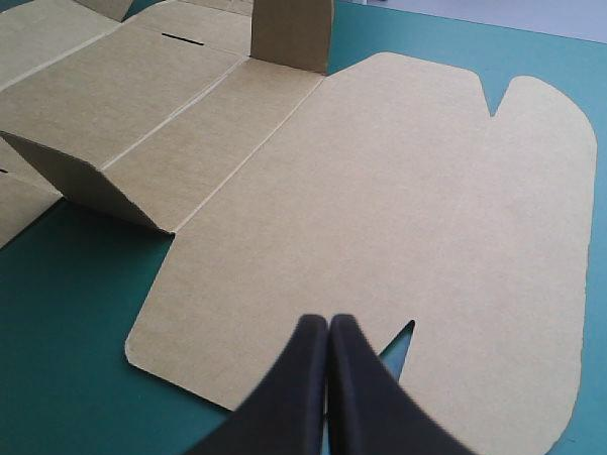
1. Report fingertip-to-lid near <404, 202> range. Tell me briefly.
approx 28.9 centimeters
